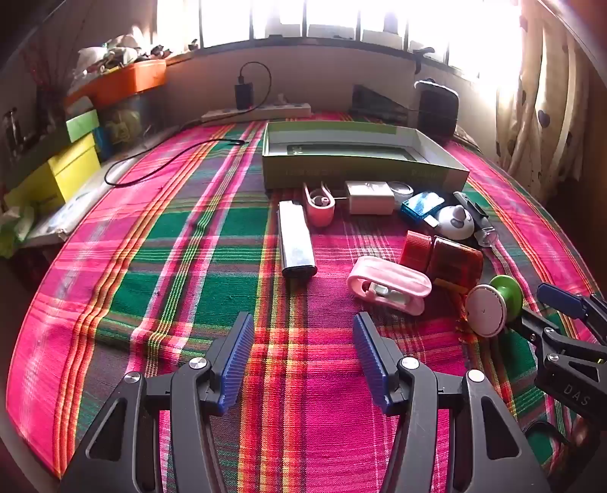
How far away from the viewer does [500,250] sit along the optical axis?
17.1 centimetres

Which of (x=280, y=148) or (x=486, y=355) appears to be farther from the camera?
(x=280, y=148)

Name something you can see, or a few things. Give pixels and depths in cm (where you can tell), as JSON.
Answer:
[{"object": "blue USB stick", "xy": [421, 205], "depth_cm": 18.5}, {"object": "power strip", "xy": [258, 112], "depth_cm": 44.4}, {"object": "pink clip", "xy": [321, 205], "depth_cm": 18.5}, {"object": "open green box", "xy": [360, 167], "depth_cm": 20.8}, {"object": "black cable", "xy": [171, 159]}, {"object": "silver lighter", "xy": [296, 239], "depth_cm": 15.9}]

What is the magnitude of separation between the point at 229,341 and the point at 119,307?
109 mm

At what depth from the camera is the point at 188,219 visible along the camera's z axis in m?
0.192

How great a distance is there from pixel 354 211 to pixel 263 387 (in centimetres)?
15.0

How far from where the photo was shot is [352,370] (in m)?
0.106

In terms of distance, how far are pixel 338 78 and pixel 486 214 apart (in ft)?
1.740

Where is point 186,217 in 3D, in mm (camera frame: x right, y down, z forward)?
(-107, -37, 194)

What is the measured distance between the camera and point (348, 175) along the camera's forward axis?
0.704 ft

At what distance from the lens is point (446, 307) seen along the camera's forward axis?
0.426 ft

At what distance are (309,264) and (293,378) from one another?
0.223 feet

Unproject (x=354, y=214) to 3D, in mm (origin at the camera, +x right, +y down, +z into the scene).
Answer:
(45, -37, 196)

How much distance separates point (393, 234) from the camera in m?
0.180

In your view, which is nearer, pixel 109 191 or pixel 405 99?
pixel 109 191

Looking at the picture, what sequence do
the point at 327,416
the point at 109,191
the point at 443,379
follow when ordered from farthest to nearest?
the point at 109,191 > the point at 327,416 > the point at 443,379

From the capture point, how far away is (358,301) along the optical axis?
0.136m

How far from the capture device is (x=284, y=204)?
7.39 inches
